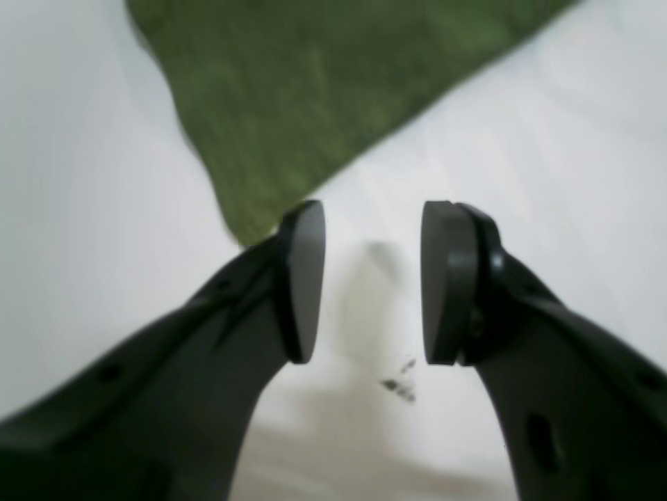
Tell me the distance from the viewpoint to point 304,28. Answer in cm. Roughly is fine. 15
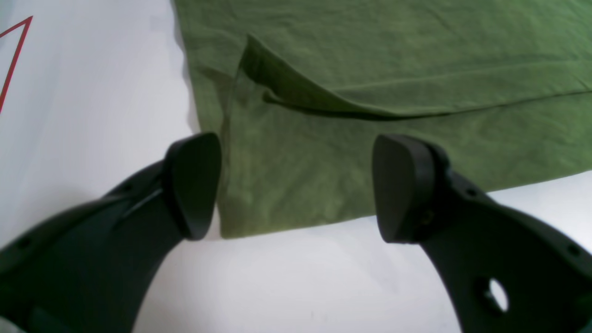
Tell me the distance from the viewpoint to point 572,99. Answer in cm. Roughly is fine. 22
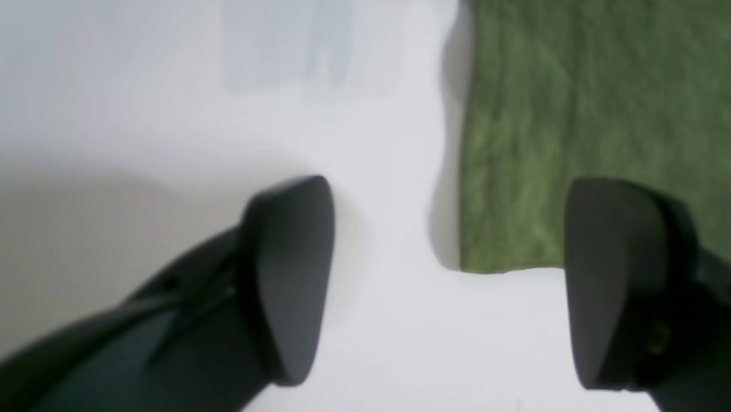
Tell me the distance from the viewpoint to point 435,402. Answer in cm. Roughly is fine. 15
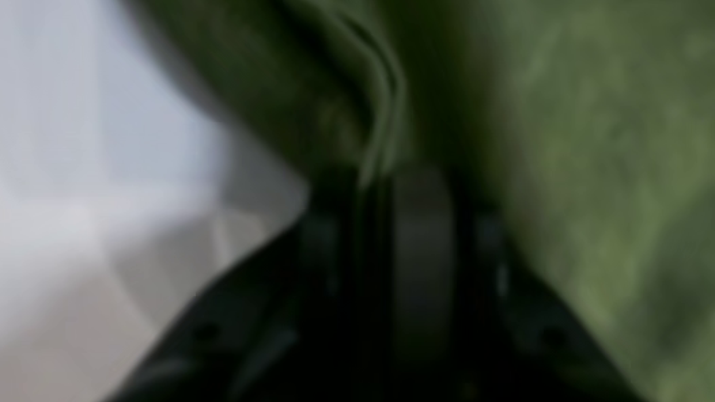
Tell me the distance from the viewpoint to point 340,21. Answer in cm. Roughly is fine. 11
